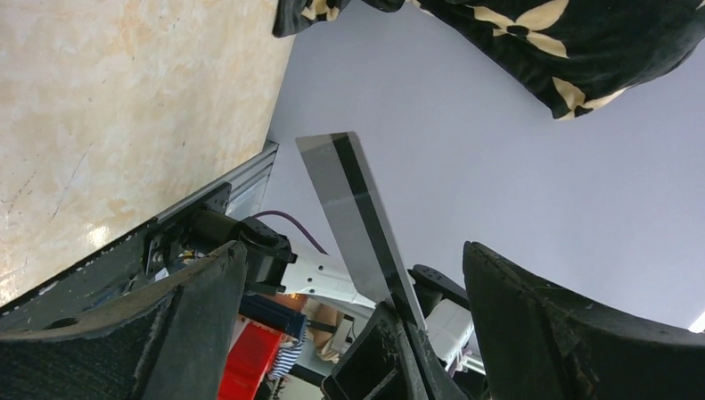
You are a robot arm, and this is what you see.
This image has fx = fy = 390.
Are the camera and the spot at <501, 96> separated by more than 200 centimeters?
nope
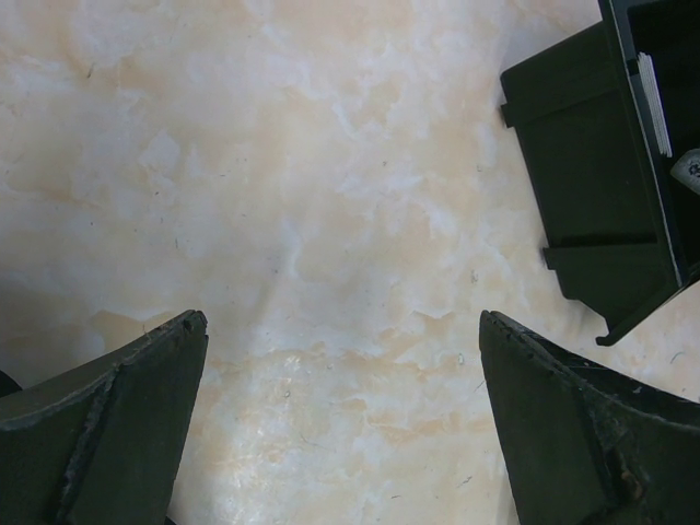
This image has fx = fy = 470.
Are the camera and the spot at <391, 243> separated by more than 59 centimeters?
nope
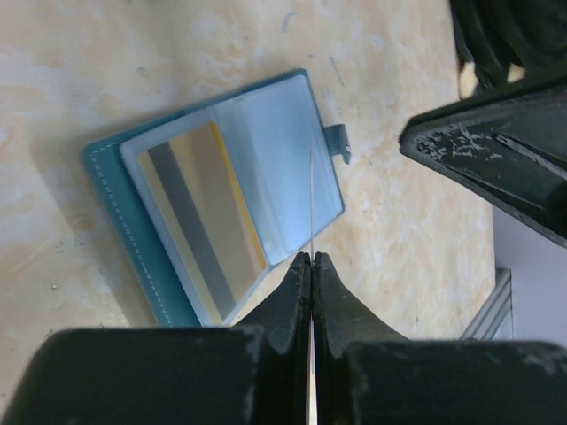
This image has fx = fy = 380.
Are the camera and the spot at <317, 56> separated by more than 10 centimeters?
yep
